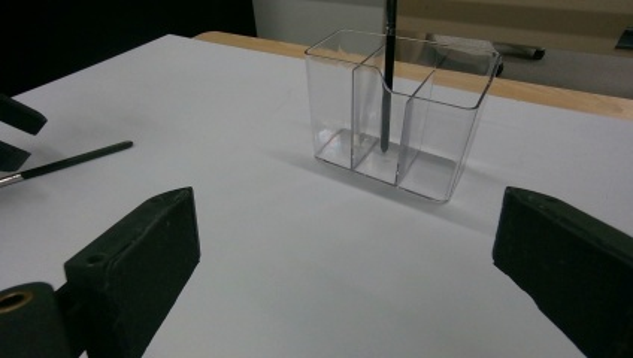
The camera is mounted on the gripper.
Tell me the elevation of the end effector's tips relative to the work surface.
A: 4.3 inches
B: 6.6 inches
A: 4.3 inches
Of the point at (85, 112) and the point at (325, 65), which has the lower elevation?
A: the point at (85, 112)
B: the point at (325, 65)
A: the point at (85, 112)
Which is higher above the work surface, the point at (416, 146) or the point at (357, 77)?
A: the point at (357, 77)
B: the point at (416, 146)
A: the point at (357, 77)
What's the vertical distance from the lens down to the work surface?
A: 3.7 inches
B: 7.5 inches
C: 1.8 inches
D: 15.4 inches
B: 7.5 inches
